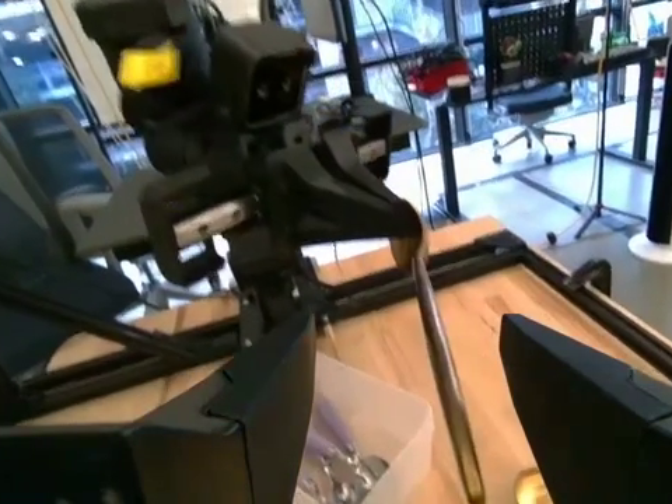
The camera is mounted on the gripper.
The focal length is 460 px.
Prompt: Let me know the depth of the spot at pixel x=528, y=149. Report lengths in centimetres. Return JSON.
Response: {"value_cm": 351}

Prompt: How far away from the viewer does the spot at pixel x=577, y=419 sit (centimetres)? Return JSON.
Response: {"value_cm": 7}

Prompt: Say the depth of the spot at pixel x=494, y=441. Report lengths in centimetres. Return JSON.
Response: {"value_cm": 42}

